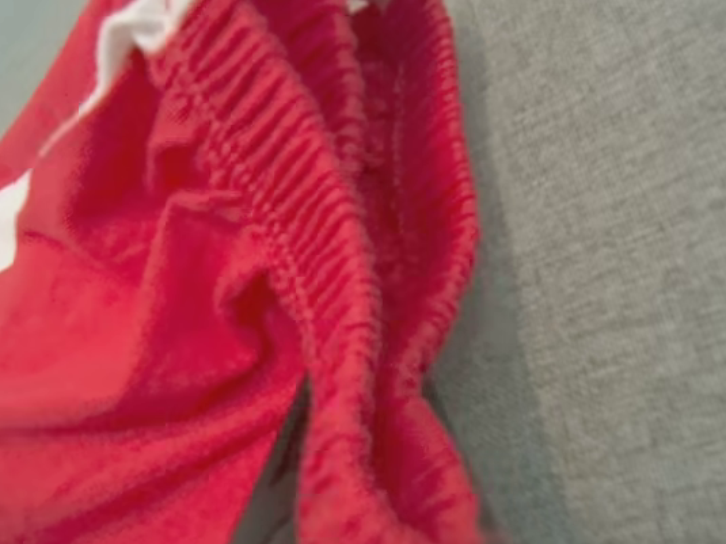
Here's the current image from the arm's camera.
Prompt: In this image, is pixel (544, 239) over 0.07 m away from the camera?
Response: Yes.

